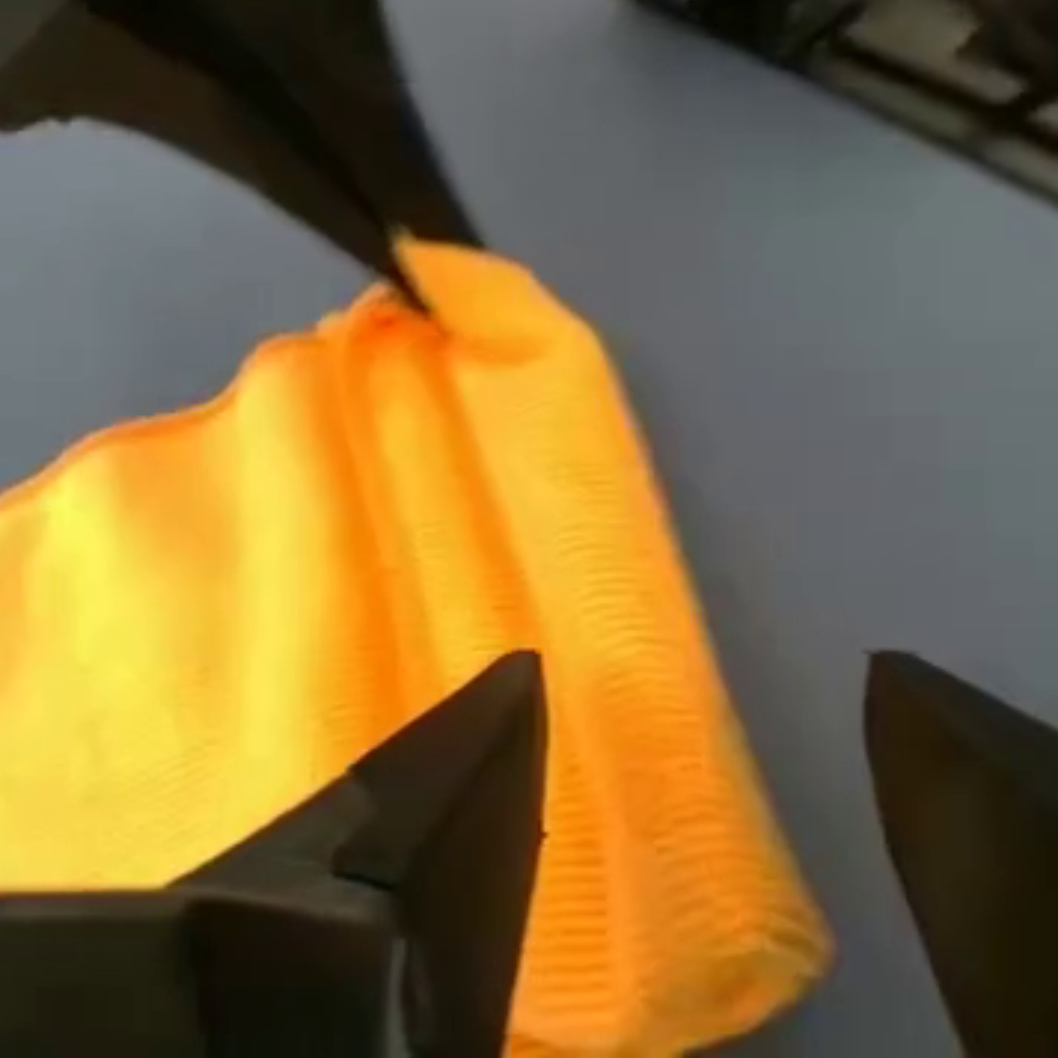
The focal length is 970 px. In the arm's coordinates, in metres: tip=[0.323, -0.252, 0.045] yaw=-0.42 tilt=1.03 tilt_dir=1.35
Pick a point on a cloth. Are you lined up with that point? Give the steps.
Cloth: pixel (28, 714)
Going straight down, the gripper lands at: (755, 798)
Offset right in the image ≈ -0.140 m
Offset up in the image ≈ 0.033 m
Image right, in the arm's axes = (cos(yaw), sin(yaw)) = (cos(-0.42), sin(-0.42)) = (0.913, -0.408)
Image up, in the arm's axes = (-sin(yaw), cos(yaw)) = (0.408, 0.913)
Move = offset right · image right + offset up · image up = -0.140 · (0.913, -0.408) + 0.033 · (0.408, 0.913) = (-0.114, 0.087) m
New position = tip + move = (0.323, -0.252) + (-0.114, 0.087) = (0.209, -0.165) m
Length of the move = √((-0.114)² + 0.087²) = 0.143 m
Lined up (within 0.02 m)? 0.143 ≥ 0.02, so no
